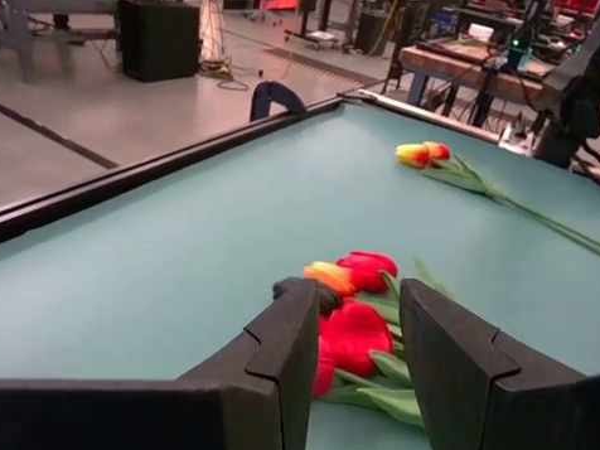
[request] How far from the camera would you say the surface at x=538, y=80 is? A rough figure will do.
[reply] 1.5 metres.
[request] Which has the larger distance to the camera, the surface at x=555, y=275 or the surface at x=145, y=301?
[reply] The surface at x=555, y=275.
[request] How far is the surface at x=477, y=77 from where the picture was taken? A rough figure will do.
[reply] 1.5 metres.
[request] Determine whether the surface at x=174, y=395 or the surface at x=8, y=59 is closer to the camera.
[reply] The surface at x=174, y=395.
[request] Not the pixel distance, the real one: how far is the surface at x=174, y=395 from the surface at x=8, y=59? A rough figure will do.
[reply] 4.1 metres.
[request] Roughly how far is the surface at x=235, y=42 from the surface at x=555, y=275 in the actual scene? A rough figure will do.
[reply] 5.3 metres.
